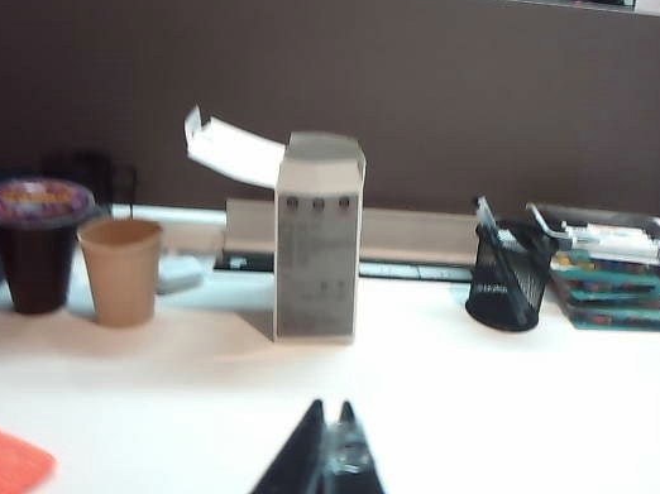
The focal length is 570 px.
Input: Find the left/right offset of the orange cloth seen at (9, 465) relative to the tips of the gripper. Report lengths in centimetres.
Output: left by 24.8
Input: The orange cloth: still ahead of the fingertips after they advance 35 centimeters in the direction they face? Yes or no?
Output: no
Input: In the gripper's own coordinates, how far up or down is the orange cloth from its approach axis (centimetres)?
Output: down by 27.0
